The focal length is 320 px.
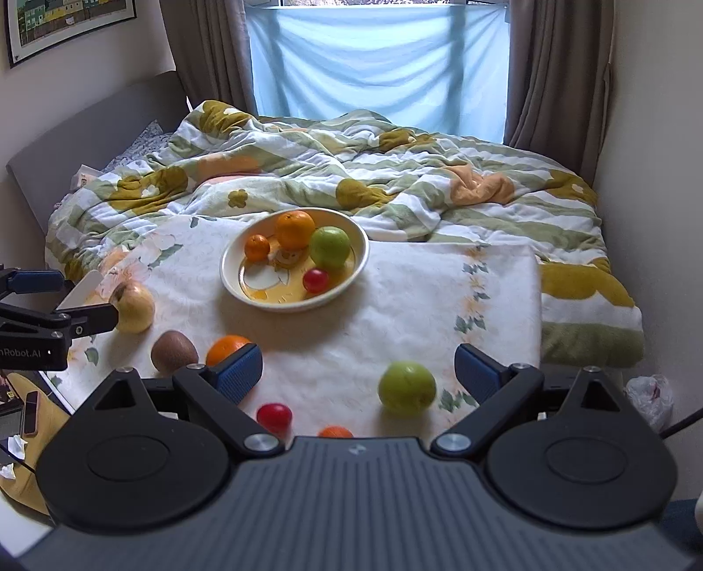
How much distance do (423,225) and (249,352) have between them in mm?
677

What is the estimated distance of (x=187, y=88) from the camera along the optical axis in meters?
1.425

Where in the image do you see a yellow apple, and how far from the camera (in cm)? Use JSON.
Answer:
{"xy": [133, 306], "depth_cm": 33.0}

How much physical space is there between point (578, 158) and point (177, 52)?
2033mm

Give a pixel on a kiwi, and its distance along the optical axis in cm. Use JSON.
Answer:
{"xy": [174, 350], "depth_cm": 29.9}

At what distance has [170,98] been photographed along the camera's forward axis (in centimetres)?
137.3

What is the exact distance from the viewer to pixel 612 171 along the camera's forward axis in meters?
0.869

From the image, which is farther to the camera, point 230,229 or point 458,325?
point 230,229

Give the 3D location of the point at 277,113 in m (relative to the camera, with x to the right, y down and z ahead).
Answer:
(-0.433, -0.859, 1.627)

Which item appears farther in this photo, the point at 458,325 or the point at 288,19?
the point at 288,19

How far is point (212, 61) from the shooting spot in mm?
1272

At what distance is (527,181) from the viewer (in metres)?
0.891

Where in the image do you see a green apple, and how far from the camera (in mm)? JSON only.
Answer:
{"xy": [407, 387], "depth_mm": 259}

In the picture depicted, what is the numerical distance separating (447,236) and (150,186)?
3.319 ft

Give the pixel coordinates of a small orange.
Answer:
(335, 432)

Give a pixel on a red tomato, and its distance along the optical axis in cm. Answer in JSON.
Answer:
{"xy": [274, 414], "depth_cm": 26.5}

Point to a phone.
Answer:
(30, 410)

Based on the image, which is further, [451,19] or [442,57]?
[442,57]

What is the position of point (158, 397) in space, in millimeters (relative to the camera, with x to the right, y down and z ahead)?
(-58, 37, 78)

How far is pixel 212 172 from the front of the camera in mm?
1003

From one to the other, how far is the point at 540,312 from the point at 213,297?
1.342ft

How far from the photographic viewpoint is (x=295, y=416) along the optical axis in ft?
0.933

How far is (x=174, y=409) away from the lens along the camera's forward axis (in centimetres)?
8.0
